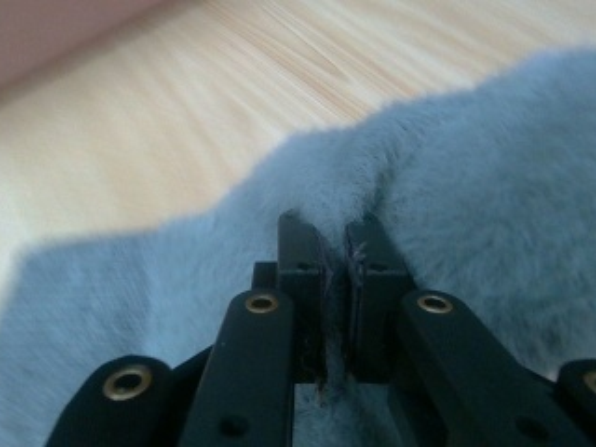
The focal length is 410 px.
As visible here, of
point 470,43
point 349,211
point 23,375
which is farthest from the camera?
point 470,43

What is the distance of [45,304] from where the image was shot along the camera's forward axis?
0.555 feet

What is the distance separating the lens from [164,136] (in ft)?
0.705

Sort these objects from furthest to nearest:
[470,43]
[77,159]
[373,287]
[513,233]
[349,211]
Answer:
1. [470,43]
2. [77,159]
3. [513,233]
4. [349,211]
5. [373,287]

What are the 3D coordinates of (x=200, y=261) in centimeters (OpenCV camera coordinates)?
(-4.1, 1.6, 16.6)

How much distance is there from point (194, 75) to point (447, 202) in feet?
0.575

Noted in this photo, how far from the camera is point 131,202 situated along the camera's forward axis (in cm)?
19.5

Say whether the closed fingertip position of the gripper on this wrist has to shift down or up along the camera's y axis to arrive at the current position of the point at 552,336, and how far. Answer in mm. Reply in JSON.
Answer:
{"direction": "down", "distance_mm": 27}

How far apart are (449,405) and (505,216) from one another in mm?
95

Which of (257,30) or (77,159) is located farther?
(257,30)

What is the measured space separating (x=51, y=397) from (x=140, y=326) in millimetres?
39

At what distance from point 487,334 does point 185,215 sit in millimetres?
150

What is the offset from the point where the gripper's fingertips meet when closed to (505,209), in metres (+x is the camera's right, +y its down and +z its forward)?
(0.063, -0.013, 0.021)

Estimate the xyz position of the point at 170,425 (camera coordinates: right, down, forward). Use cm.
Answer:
(-1.8, 2.9, 5.6)

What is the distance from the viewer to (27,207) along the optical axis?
197 mm

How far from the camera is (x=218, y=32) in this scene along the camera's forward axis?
0.842 ft

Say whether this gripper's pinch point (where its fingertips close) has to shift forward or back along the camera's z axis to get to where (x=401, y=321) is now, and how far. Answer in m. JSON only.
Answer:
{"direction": "back", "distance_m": 0.040}

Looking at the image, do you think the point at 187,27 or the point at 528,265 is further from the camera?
the point at 187,27

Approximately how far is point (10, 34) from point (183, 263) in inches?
6.62

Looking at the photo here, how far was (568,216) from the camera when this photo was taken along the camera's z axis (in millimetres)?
140

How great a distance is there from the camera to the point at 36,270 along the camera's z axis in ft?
0.584

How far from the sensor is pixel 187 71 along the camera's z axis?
0.240m

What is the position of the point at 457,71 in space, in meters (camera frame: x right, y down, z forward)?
(0.088, -0.084, 0.226)

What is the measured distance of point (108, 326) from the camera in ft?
0.528

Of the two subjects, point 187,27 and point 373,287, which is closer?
point 373,287

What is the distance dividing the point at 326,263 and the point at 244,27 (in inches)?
8.40

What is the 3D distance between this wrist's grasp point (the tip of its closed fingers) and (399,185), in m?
0.036
